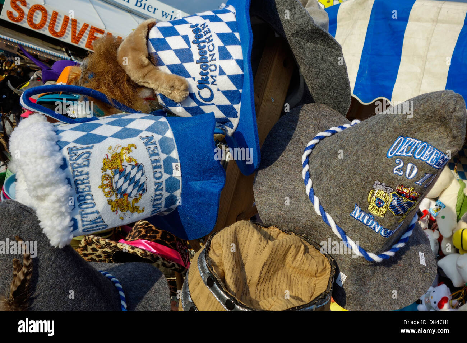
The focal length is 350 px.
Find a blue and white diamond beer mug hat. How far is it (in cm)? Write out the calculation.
Position in the image: (118, 173)
Endpoints: (9, 165), (224, 177)
Apparent size = √((224 - 9)² + (177 - 165)²) = 215 px
True size ≈ 31.0 cm
Depth = focal length × true size / apparent size = 350 × 31.0 / 215 = 50.5 cm
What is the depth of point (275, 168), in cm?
59.9
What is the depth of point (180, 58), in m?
0.557
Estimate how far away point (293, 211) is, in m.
0.554
